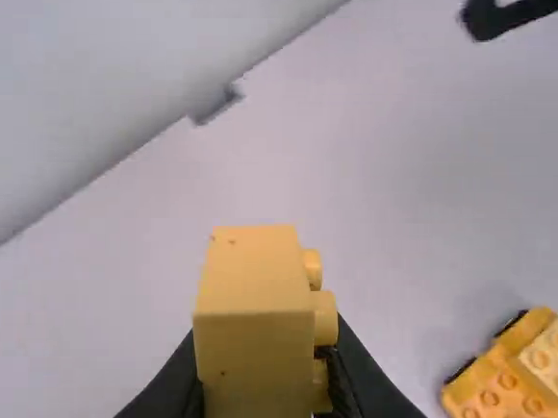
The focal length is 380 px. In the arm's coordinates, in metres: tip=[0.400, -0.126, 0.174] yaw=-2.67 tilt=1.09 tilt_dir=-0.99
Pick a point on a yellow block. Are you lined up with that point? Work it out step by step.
Yellow block: pixel (254, 313)
Spot straight below the gripper: (268, 327)
Error right in the image ~ 0.005 m (as if seen from straight overhead; perspective puts the point's pixel left of the landing spot)
Error up in the image ~ -0.009 m (as if seen from straight overhead; perspective puts the point's pixel above the landing spot)
Image right, in the arm's axes = (cos(yaw), sin(yaw)) = (cos(-2.67), sin(-2.67)) = (-0.891, -0.454)
Image up, in the arm's axes = (-sin(yaw), cos(yaw)) = (0.454, -0.891)
Move = error right * image right + error up * image up = 0.005 * (-0.891, -0.454) + (-0.009) * (0.454, -0.891) = (-0.009, 0.006) m
Target = tip + move = (0.400, -0.126) + (-0.009, 0.006) = (0.391, -0.120) m
Length of the move = sqrt((-0.009)**2 + 0.006**2) = 0.011 m
Lined up (within 0.02 m)? 0.011 < 0.02, so yes
